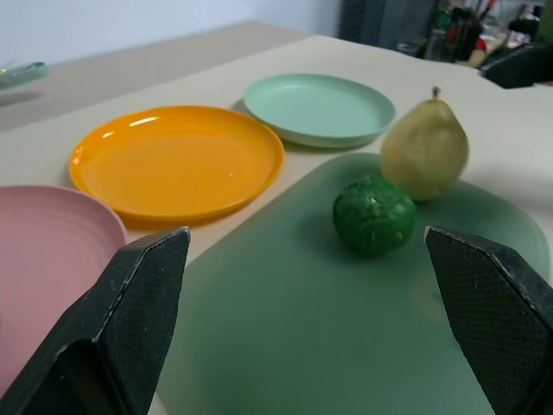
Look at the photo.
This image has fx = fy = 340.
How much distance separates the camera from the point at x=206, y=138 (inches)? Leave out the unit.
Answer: 14.7
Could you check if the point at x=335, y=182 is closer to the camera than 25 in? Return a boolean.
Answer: true
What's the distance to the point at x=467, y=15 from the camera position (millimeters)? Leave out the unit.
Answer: 1149
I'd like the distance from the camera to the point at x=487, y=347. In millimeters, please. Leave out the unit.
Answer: 73
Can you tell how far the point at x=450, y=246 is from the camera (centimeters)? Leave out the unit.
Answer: 8.9
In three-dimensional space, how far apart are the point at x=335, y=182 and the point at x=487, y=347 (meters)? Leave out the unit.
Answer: 0.260
